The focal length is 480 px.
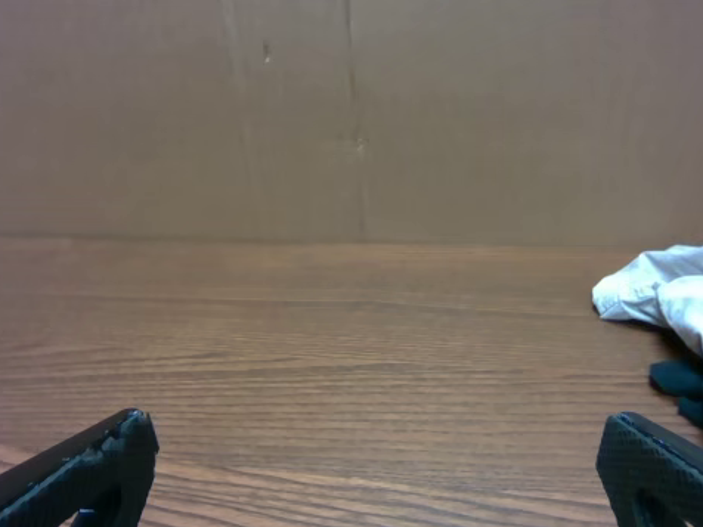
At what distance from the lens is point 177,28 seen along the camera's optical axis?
0.57m

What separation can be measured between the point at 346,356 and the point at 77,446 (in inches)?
13.97

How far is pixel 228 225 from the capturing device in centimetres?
67.4

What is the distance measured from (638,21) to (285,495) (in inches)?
21.59

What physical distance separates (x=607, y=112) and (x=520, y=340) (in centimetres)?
28.8

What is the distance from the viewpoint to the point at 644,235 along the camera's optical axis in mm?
568

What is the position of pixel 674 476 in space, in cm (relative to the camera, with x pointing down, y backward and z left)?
(3.2, -7.0, -4.9)

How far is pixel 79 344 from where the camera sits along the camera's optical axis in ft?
1.55

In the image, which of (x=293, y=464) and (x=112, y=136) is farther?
(x=112, y=136)

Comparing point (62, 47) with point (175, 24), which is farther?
point (62, 47)

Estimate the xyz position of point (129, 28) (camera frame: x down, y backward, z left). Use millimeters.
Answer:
(-280, -579, 264)

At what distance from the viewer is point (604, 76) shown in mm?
502

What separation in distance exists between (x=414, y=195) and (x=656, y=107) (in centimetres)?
28.7

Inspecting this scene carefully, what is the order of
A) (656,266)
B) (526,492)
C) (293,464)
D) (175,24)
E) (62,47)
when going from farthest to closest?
(62,47) > (175,24) > (656,266) > (293,464) > (526,492)

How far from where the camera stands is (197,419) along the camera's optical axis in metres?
0.37

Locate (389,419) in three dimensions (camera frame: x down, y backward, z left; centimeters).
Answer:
(11.5, -35.0, -2.8)

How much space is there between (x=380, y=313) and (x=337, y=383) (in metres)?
0.11

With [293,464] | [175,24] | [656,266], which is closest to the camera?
[293,464]

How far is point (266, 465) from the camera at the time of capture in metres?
0.32

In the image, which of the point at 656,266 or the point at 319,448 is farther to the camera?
the point at 656,266

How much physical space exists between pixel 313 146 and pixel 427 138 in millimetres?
141

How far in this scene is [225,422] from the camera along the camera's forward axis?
36.1cm

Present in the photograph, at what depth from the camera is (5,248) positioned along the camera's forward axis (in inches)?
28.34
